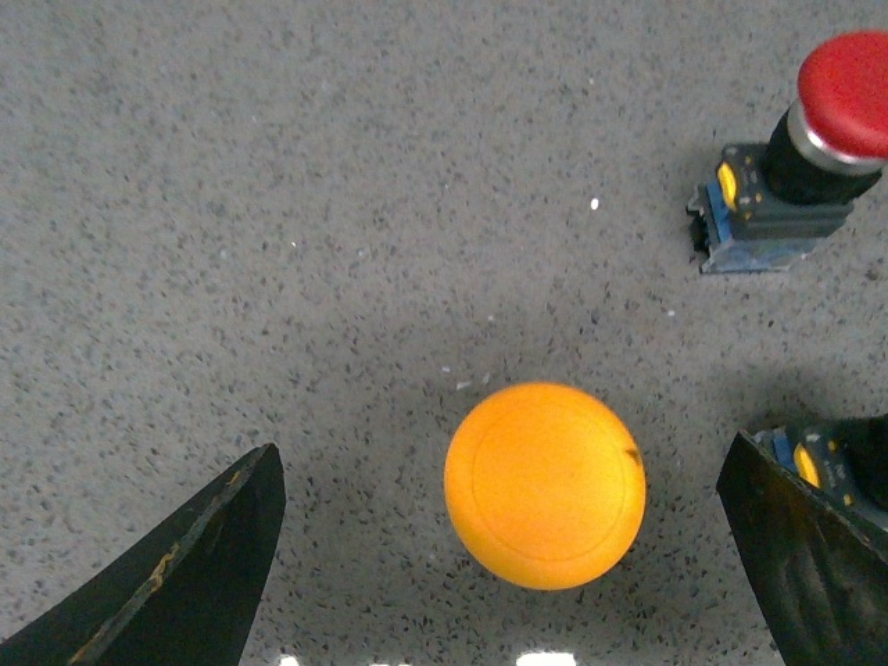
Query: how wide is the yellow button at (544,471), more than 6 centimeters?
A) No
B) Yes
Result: A)
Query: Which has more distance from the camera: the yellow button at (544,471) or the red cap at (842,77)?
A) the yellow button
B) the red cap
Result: B)
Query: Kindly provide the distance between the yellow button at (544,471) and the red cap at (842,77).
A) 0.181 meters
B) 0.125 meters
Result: B)
